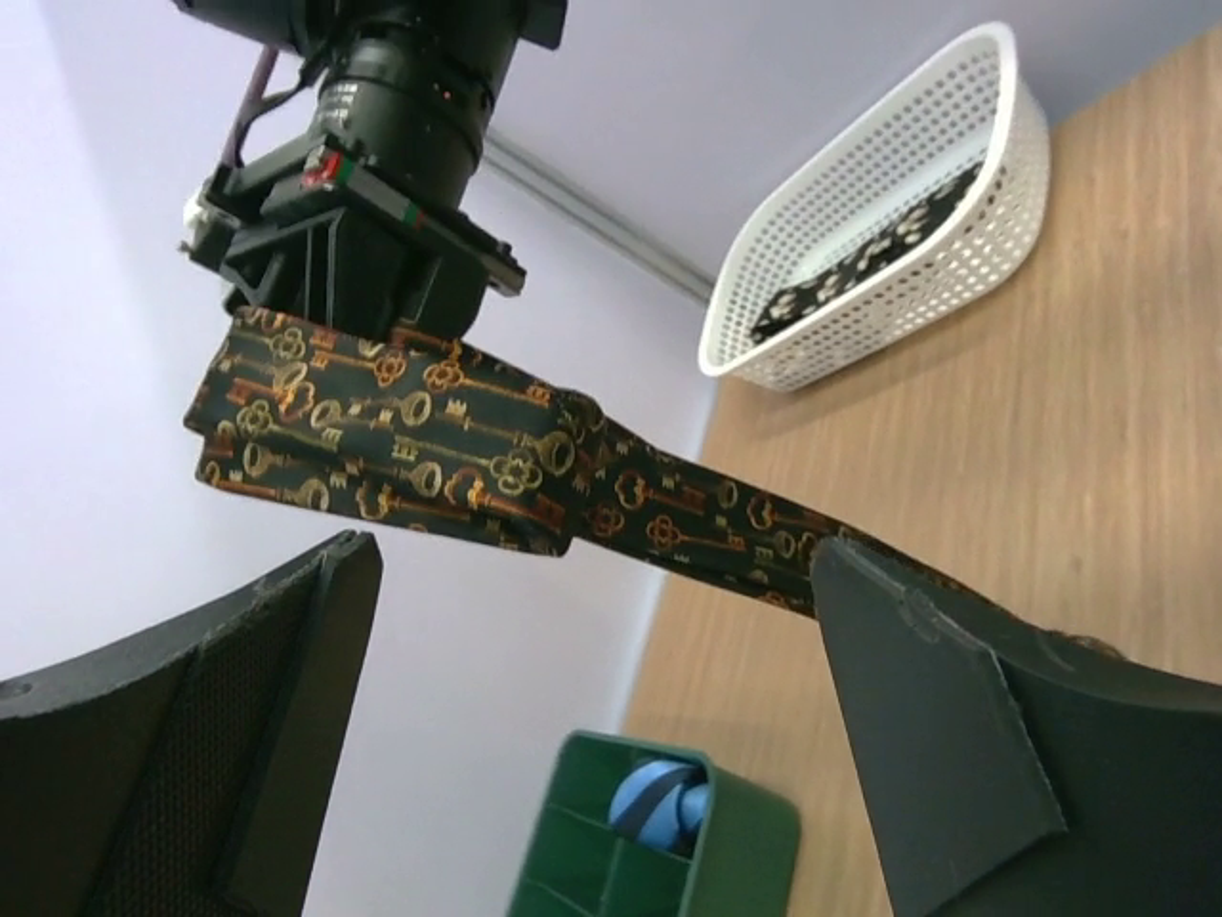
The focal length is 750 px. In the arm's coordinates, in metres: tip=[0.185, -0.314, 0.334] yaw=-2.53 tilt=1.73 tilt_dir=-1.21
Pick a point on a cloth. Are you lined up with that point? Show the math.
Cloth: at (413, 430)
Where the gripper would land, going straight down: right of the image
Offset right in the image: about -0.031 m
Offset up in the image: about 0.056 m
Image right, in the arm's axes = (cos(yaw), sin(yaw)) = (cos(-2.53), sin(-2.53)) = (-0.819, -0.574)
Image up, in the arm's axes = (-sin(yaw), cos(yaw)) = (0.574, -0.819)
Move = offset right * image right + offset up * image up = -0.031 * (-0.819, -0.574) + 0.056 * (0.574, -0.819) = (0.058, -0.028) m
Target = tip + move = (0.185, -0.314) + (0.058, -0.028) = (0.243, -0.342) m
Length of the move = sqrt(0.058^2 + (-0.028)^2) = 0.064 m
Lined up (within 0.02 m)? 0.064 >= 0.02, so no
